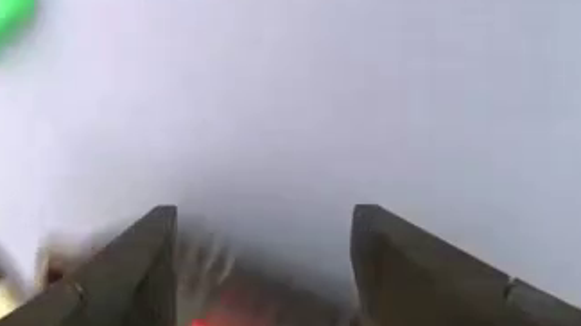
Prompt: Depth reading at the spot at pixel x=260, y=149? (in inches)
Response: ~7.9in

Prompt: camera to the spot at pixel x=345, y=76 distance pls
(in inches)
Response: ~7.2in

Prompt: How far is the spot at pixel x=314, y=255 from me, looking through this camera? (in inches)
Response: ~8.2in

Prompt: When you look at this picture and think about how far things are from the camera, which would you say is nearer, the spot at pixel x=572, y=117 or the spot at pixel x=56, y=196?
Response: The spot at pixel x=572, y=117

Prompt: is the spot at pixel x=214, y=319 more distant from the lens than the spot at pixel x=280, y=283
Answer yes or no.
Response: No

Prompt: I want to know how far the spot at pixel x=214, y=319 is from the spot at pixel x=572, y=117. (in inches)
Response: ~4.7in

